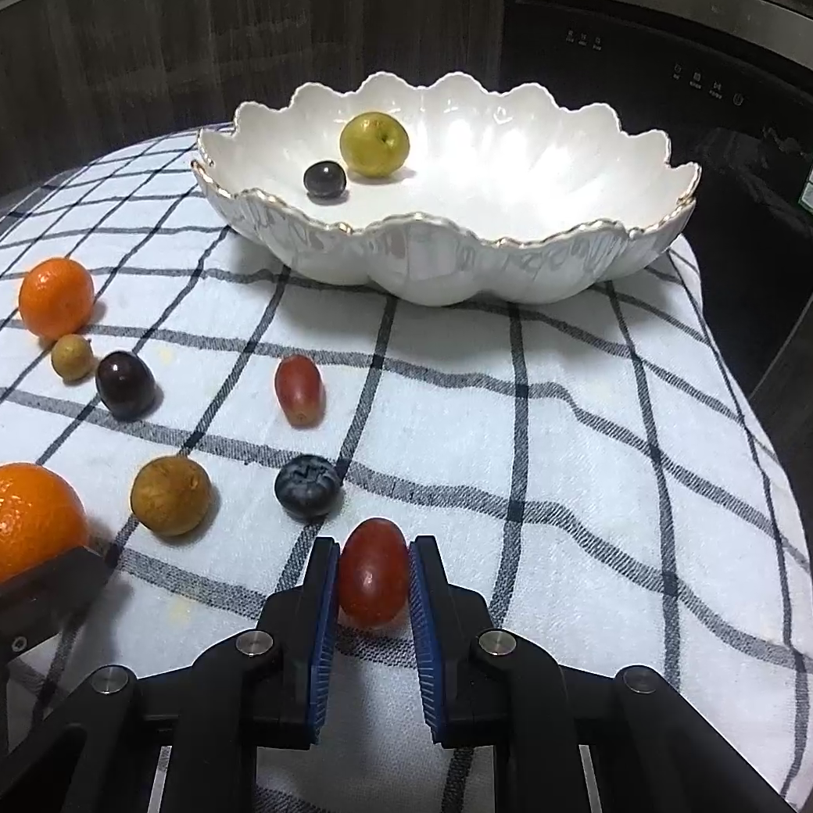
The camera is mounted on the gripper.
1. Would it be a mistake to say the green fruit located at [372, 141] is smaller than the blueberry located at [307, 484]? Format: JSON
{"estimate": "yes"}
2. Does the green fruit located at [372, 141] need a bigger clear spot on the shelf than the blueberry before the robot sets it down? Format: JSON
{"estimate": "yes"}
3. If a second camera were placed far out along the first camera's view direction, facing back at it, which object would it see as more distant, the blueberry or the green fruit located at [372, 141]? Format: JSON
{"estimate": "the blueberry"}
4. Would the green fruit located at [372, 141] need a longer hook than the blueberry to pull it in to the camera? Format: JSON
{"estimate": "yes"}
